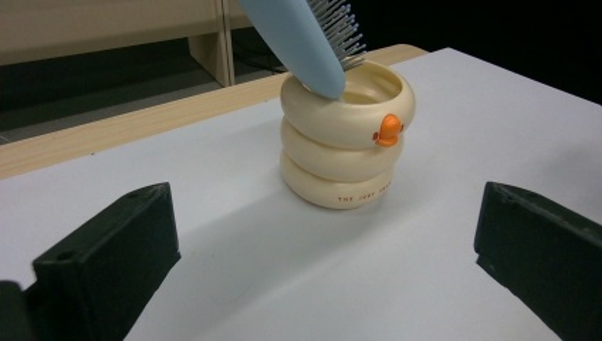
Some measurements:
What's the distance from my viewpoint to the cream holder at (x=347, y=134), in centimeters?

20.7

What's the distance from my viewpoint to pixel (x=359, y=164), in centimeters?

22.6

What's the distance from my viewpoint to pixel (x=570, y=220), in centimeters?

6.6

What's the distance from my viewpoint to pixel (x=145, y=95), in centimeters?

167.4

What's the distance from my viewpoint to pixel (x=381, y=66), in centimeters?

25.5

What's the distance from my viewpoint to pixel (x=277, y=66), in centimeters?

204.3

